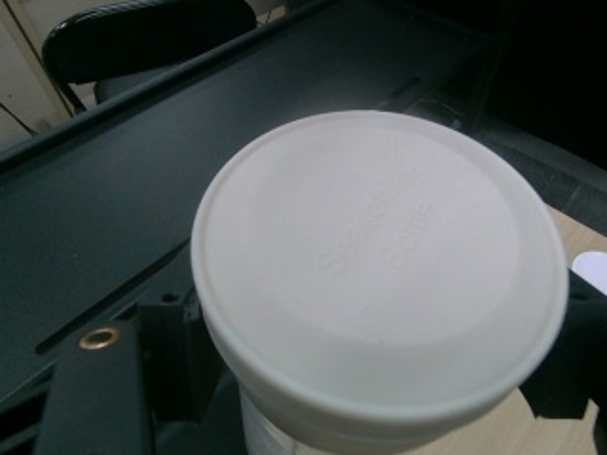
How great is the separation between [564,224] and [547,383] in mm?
592

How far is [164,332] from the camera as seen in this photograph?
0.240 feet

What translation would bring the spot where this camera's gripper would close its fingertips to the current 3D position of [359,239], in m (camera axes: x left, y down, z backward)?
(0.004, -0.006, 0.046)

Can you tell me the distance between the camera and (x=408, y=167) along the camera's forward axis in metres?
0.076

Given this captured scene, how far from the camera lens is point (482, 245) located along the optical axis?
0.217 ft

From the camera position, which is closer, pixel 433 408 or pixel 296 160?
pixel 433 408

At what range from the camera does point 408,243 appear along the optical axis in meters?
0.067

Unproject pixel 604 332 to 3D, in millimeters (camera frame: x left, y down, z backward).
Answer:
(-53, 19, -70)

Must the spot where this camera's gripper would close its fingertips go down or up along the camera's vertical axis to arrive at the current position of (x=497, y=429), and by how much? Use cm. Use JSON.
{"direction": "down", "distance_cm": 20.0}

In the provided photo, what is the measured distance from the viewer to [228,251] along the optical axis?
66mm

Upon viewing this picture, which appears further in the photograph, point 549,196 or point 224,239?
point 549,196

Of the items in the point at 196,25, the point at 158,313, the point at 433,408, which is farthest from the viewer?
the point at 196,25

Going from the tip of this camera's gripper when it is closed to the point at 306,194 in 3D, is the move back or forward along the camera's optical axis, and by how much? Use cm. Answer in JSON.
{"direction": "back", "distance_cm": 4.0}

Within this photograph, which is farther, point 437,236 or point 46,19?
point 46,19

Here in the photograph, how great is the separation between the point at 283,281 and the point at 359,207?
0.019 meters

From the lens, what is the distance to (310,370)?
0.181 ft

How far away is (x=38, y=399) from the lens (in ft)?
0.214

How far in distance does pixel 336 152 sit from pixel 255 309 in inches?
1.37

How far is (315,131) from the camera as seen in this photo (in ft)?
0.269

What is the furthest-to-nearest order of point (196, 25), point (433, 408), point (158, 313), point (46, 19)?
point (46, 19) > point (196, 25) > point (158, 313) > point (433, 408)

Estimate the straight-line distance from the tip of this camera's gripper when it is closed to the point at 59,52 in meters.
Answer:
0.870

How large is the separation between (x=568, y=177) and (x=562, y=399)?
6.097 ft

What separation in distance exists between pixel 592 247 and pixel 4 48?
62.23 inches

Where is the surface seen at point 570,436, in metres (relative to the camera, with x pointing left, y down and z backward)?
(-0.271, 0.213, -0.407)

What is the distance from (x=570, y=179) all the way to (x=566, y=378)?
73.08 inches

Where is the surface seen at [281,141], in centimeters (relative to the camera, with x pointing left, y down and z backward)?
(0.4, -1.7, -8.1)

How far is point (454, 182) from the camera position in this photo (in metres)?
0.074
